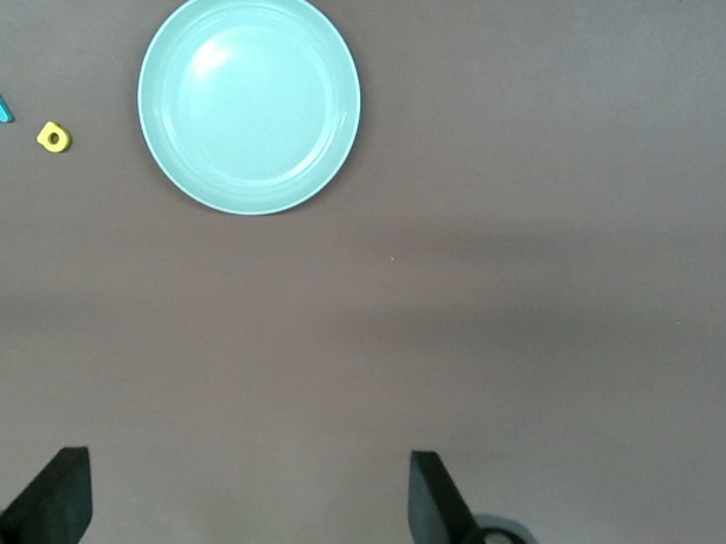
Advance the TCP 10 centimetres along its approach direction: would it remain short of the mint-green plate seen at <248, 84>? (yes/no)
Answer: Yes
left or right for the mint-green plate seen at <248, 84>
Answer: Left
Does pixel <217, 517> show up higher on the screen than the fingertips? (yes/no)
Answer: No
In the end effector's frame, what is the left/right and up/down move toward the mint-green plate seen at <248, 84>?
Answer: 2.5 centimetres to the left and 18.6 centimetres up
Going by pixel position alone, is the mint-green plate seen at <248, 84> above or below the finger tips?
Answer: Above
